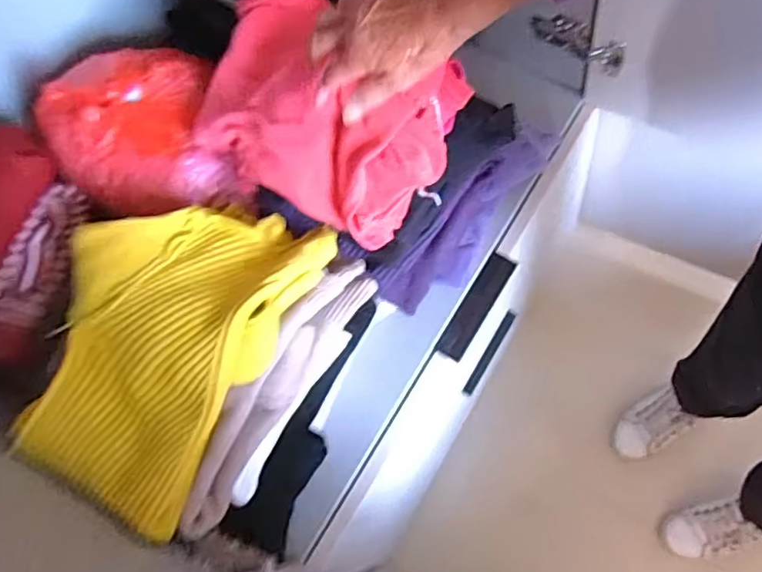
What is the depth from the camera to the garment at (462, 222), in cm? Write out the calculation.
Opposite edges: (521, 129), (397, 310)
Real size across the view ≈ 26.7 cm
Size in the image = √((521 - 397)² + (310 - 129)²) = 219 px
Focal length ≈ 600 px
Depth = focal length · real size / size in the image = 600 · 26.7 / 219 = 73.2 cm
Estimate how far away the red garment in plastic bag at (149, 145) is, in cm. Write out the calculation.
Opposite edges: (41, 86), (250, 200)
Real size across the view ≈ 27.7 cm
Size in the image = √((250 - 41)² + (200 - 86)²) = 238 px
Depth = focal length · real size / size in the image = 600 · 27.7 / 238 = 69.8 cm
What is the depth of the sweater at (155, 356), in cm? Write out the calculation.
Opposite edges: (321, 227), (140, 537)
Real size across the view ≈ 32.2 cm
Size in the image = √((321 - 140)² + (537 - 227)²) = 359 px
Depth = focal length · real size / size in the image = 600 · 32.2 / 359 = 53.8 cm
